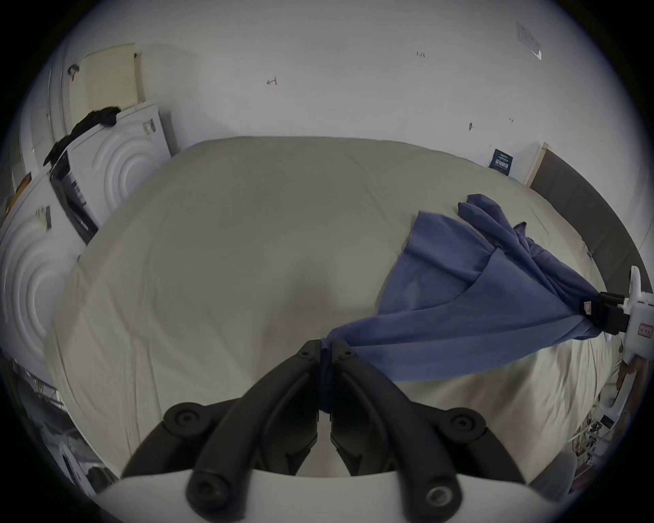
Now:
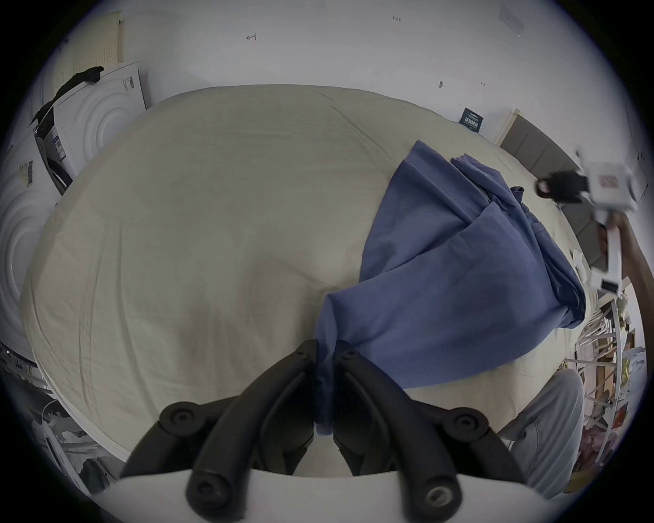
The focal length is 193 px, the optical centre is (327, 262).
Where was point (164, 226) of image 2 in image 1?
[195, 382]
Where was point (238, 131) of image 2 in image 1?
[258, 238]
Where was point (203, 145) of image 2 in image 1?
[221, 259]
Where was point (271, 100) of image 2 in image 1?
[296, 171]
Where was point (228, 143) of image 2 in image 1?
[247, 261]
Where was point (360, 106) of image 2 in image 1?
[393, 176]
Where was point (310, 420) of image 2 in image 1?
on the gripper
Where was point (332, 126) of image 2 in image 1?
[366, 227]
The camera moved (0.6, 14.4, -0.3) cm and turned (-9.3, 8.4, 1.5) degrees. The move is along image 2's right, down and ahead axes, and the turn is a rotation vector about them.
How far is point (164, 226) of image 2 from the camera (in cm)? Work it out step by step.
In image 1: (195, 382)
Lens distortion: too large to triangulate
Depth by eye ≈ 14.8 cm
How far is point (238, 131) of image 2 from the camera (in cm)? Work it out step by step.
In image 1: (258, 238)
Lens distortion: too large to triangulate
Depth by eye ≈ 25.6 cm
